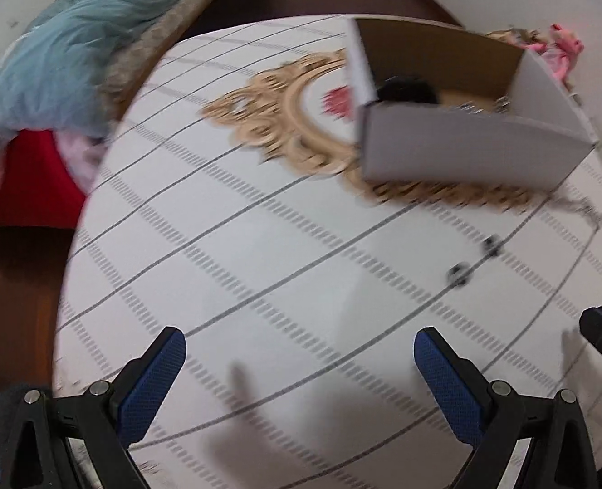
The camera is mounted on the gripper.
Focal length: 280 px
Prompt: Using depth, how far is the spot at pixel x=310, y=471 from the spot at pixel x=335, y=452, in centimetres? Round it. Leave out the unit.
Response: 2

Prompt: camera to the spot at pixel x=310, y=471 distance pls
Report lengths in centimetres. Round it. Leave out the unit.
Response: 12

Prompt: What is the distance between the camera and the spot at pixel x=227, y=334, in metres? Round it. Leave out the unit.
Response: 0.16

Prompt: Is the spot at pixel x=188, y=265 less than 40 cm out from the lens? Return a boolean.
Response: True

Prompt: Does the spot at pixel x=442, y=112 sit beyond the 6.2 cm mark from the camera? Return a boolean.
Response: True

